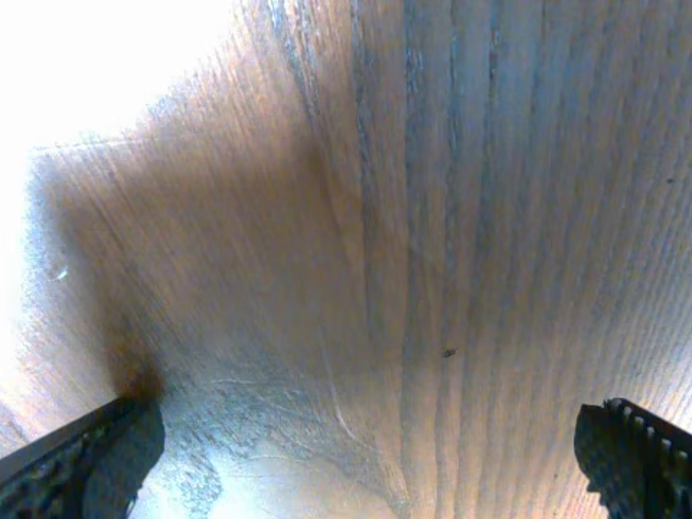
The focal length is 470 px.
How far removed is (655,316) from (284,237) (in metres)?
0.102

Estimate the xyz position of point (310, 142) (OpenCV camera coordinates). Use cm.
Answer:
(-0.5, -1.8, 7.3)

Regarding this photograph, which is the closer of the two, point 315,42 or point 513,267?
point 315,42

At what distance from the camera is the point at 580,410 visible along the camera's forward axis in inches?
5.42

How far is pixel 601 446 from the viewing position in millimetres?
91

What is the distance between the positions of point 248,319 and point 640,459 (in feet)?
0.245

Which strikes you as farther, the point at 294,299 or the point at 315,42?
the point at 294,299

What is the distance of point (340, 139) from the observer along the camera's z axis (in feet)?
0.240

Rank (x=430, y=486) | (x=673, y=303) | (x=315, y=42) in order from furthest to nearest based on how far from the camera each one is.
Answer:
(x=430, y=486) > (x=673, y=303) > (x=315, y=42)

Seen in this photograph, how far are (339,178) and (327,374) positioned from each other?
0.157 ft

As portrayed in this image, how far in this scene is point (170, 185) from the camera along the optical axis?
0.072 meters

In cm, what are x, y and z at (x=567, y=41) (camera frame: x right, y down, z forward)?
(3.5, -3.4, 7.1)

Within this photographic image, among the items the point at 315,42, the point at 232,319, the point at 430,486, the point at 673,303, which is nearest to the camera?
the point at 315,42

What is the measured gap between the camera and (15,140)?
2.52 inches

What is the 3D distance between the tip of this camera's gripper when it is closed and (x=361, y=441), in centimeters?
3.1

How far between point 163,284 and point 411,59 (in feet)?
0.179

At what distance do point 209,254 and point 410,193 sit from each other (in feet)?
0.118

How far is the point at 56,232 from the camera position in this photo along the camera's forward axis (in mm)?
73

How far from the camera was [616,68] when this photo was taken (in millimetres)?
76

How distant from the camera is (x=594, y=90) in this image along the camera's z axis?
7.7cm

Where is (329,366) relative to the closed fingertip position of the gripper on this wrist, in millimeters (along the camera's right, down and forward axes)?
(-7, -10, 8)

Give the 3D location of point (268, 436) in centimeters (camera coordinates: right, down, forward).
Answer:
(-1.8, 4.2, 11.3)

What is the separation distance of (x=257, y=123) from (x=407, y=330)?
2.16 inches

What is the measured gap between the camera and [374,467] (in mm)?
132

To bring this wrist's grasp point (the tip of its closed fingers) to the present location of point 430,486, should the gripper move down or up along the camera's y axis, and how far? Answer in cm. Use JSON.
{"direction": "down", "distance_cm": 3.8}

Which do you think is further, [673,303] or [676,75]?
[673,303]

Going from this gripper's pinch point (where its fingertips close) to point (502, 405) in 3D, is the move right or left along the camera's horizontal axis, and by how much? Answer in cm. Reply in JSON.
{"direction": "right", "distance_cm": 4.0}
